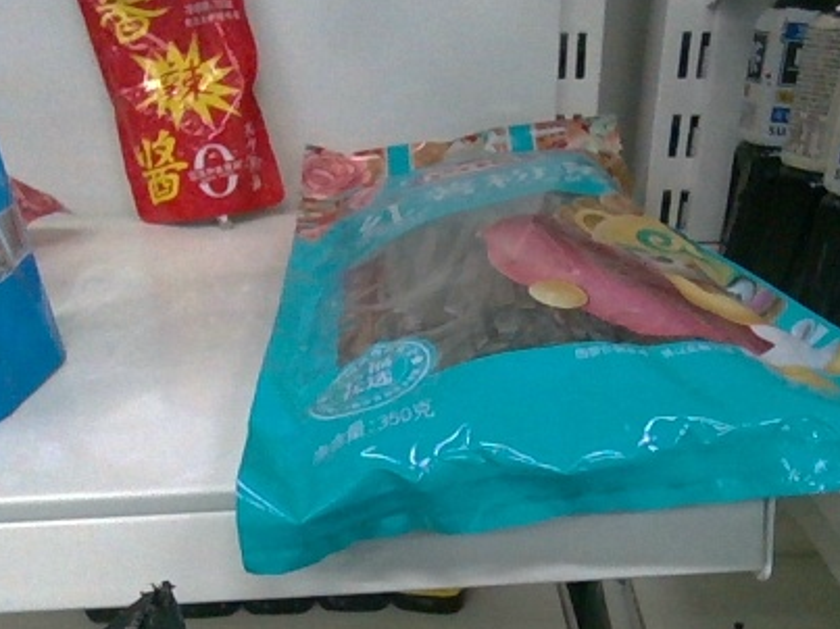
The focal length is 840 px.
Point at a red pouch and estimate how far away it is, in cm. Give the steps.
Pixel: (165, 11)
Opposite edges: (106, 88), (255, 46)
Apparent size = √((255 − 106)² + (88 − 46)²) = 155 px
Actual size ≈ 9.2 cm
Distance from the camera = focal length × actual size / apparent size = 840 × 9.2 / 155 = 49.9 cm
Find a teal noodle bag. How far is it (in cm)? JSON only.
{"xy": [503, 353], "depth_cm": 25.6}
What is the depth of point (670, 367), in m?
0.248
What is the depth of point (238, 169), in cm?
51.3
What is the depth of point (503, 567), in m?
0.252
